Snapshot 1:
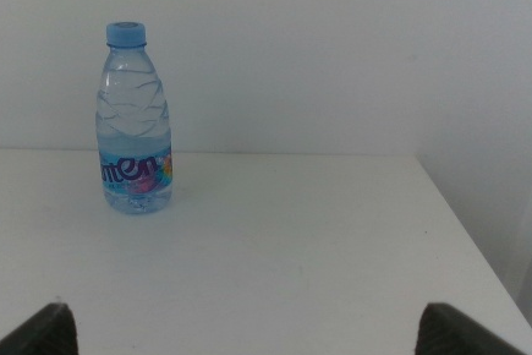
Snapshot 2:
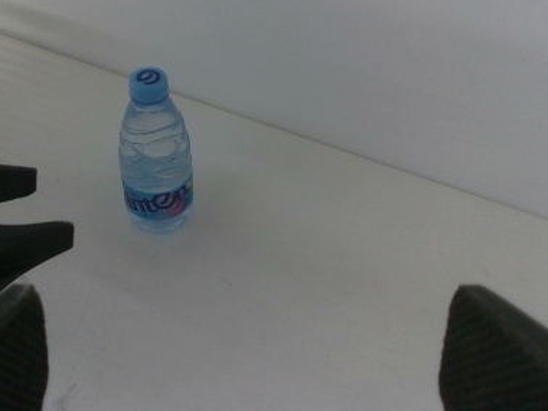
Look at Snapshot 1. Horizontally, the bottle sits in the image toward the left.
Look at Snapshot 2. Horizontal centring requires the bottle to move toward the right.
